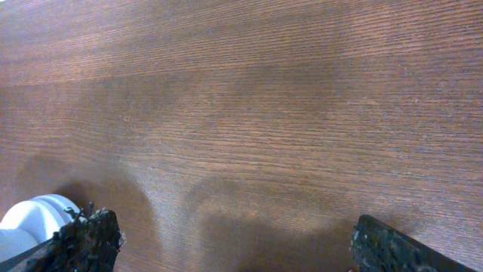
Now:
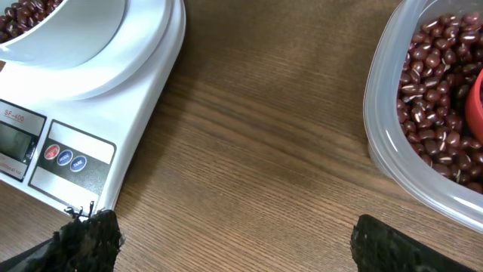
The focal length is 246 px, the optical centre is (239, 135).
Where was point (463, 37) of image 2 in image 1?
out of view
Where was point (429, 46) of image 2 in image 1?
out of view
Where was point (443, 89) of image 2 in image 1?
out of view
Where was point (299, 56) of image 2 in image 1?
[171, 260]
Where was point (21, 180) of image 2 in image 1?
out of view
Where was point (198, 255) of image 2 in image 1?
out of view
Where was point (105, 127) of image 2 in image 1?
out of view
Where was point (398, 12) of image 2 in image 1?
out of view
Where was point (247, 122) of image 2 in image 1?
out of view
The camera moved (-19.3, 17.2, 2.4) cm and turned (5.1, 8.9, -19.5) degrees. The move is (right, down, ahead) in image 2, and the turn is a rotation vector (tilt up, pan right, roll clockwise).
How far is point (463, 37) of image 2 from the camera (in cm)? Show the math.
Same point in image 1: out of view, so can't triangulate
Depth ≈ 12.7 cm
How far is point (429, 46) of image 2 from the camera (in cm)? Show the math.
Same point in image 1: out of view, so can't triangulate
Depth ≈ 12.9 cm
